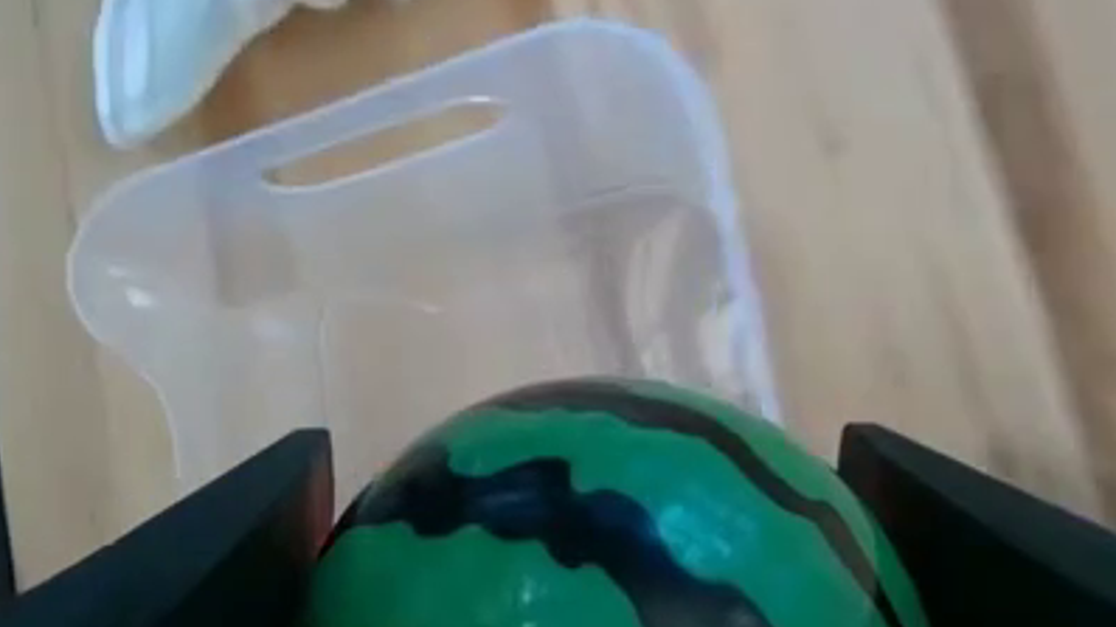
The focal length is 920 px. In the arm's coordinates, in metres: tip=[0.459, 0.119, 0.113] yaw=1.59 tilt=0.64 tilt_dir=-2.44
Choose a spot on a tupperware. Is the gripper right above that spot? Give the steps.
Tupperware: pixel (434, 251)
Going straight down, the gripper lands at: (597, 470)
Offset right in the image ≈ -0.086 m
Offset up in the image ≈ 0.053 m
Image right, in the arm's axes = (cos(yaw), sin(yaw)) = (cos(1.59), sin(1.59)) = (-0.019, 1.000)
Image up, in the arm's axes = (-sin(yaw), cos(yaw)) = (-1.000, -0.019)
Move = offset right × image right + offset up × image up = -0.086 × (-0.019, 1.000) + 0.053 × (-1.000, -0.019) = (-0.051, -0.087) m
Target = tip + move = (0.459, 0.119) + (-0.051, -0.087) = (0.408, 0.032) m
Length of the move = √((-0.051)² + (-0.087)²) = 0.101 m
Lined up (within 0.02 m)? 0.101 ≥ 0.02, so no
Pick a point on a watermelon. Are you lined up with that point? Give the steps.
Watermelon: pixel (619, 577)
Going straight down, the gripper lands at: (597, 470)
Offset right in the image ≈ 0.016 m
Offset up in the image ≈ -0.006 m
Image right, in the arm's axes = (cos(yaw), sin(yaw)) = (cos(1.59), sin(1.59)) = (-0.019, 1.000)
Image up, in the arm's axes = (-sin(yaw), cos(yaw)) = (-1.000, -0.019)
Move = offset right × image right + offset up × image up = 0.016 × (-0.019, 1.000) + (-0.006) × (-1.000, -0.019) = (0.006, 0.016) m
Target = tip + move = (0.459, 0.119) + (0.006, 0.016) = (0.465, 0.135) m
Length of the move = √(0.006² + 0.016²) = 0.017 m
Lined up (within 0.02 m)? 0.017 < 0.02, so yes
